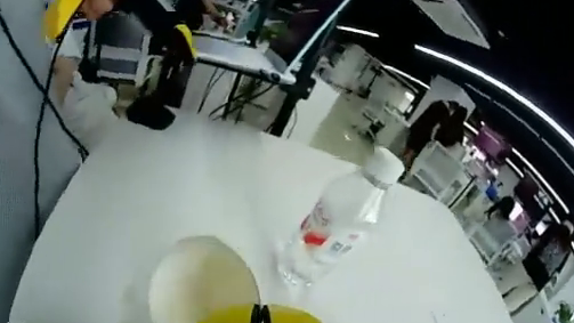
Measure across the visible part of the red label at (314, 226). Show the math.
Physical size ≈ 3.5 cm
Endpoints: (313, 210), (316, 247)
Apparent size = √((316 − 313)² + (247 − 210)²) = 37 px
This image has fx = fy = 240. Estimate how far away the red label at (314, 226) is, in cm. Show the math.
Distance = focal length × physical size ÷ apparent size = 240 × 3.5 ÷ 37 = 22.7 cm
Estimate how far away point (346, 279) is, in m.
0.31
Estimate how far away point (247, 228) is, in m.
0.31
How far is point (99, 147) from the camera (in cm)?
30.7
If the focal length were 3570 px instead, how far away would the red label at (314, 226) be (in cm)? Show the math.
Distance = focal length × physical size ÷ apparent size = 3570 × 3.5 ÷ 37 = 337.7 cm
